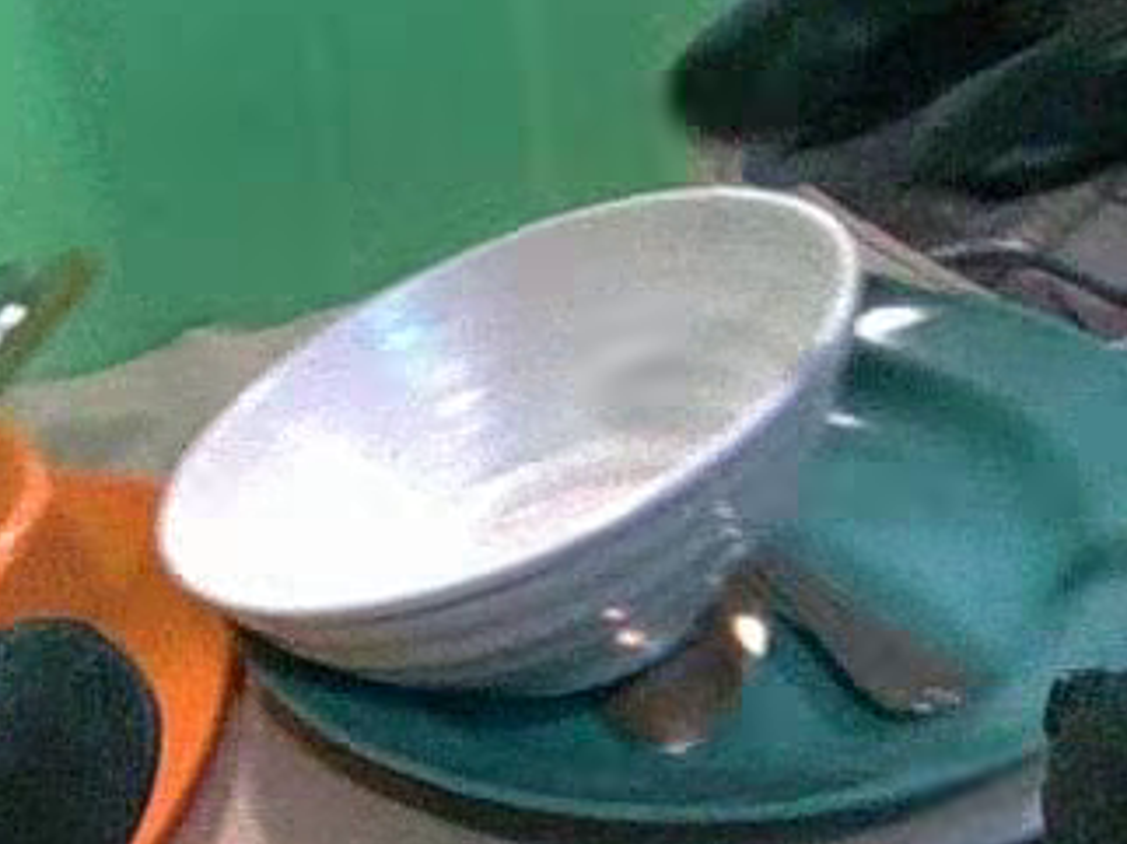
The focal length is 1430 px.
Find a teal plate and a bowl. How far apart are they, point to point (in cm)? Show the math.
Teal plate: pixel (1009, 488), depth ≈ 34.3 cm
Bowl: pixel (505, 478), depth ≈ 36.2 cm
Gap across the image ≈ 12.1 cm
Depth gap = 36.2 - 34.3 = 1.9 cm
Total distance = √(gap across the image² + depth gap²) = √(12.1² + 1.9²) = 12.2 cm
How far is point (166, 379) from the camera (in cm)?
49.7
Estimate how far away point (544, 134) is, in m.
0.510
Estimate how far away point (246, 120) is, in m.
0.476
